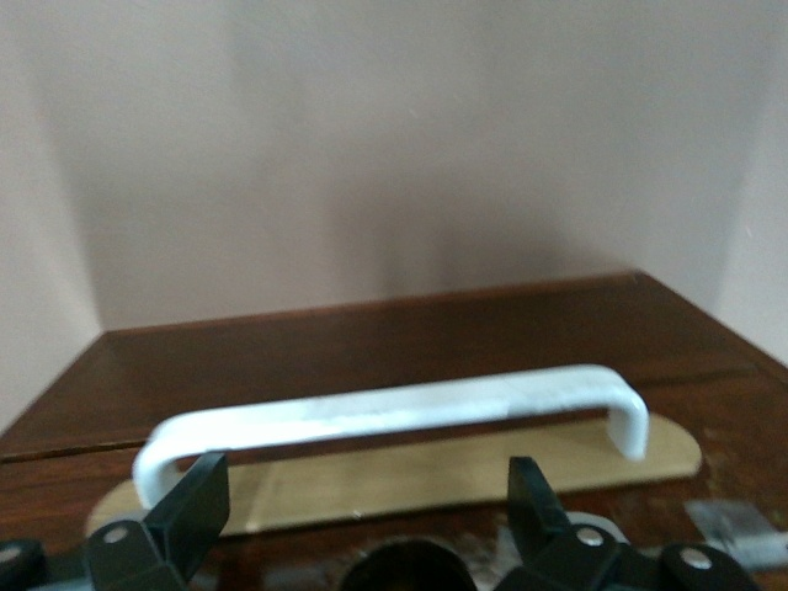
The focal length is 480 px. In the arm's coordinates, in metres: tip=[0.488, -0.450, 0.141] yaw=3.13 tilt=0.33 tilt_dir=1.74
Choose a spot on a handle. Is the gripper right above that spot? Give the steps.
Handle: at (499, 397)
Spot straight below the gripper: (367, 481)
Offset right in the image ≈ 0.043 m
Offset up in the image ≈ 0.034 m
Image right, in the arm's axes = (cos(yaw), sin(yaw)) = (cos(3.13), sin(3.13)) = (-1.000, 0.012)
Image up, in the arm's axes = (-sin(yaw), cos(yaw)) = (-0.012, -1.000)
Move = offset right × image right + offset up × image up = 0.043 × (-1.000, 0.012) + 0.034 × (-0.012, -1.000) = (-0.043, -0.033) m
Target = tip + move = (0.488, -0.450) + (-0.043, -0.033) = (0.445, -0.483) m
Length of the move = √((-0.043)² + (-0.033)²) = 0.054 m
Lined up (within 0.02 m)? 0.054 ≥ 0.02, so no
